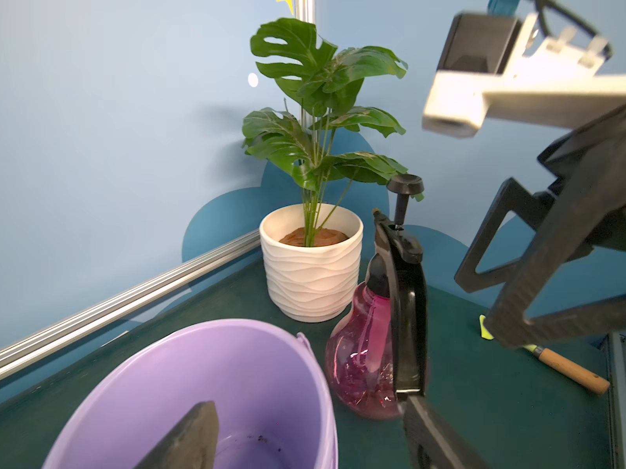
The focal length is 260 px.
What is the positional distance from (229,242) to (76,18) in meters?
0.397

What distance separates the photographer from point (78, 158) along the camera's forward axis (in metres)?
0.390

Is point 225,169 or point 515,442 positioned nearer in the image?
point 515,442

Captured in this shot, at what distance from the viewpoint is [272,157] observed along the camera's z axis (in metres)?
0.422

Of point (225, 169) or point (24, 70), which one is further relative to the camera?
point (225, 169)

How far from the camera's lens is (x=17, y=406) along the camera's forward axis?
1.195 ft

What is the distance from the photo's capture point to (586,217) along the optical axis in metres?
0.100

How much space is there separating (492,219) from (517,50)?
0.319 ft

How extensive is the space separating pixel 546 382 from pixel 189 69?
749 millimetres

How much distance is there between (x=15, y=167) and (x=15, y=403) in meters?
0.321

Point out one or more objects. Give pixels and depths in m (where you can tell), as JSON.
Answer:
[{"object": "long black trigger lever", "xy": [409, 317]}, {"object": "pink see-through spray bottle", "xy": [364, 366]}, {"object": "white ribbed plant pot", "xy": [311, 276], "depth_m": 0.439}]

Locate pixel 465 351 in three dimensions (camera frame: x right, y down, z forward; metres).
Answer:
(0.264, 0.190, 0.442)

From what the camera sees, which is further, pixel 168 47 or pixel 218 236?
pixel 218 236

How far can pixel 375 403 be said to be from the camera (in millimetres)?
322

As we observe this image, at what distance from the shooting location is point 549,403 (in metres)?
0.367

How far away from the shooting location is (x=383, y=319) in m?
0.290

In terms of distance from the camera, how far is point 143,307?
0.489 metres

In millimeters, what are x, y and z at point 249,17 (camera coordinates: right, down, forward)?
(-118, -372, 512)
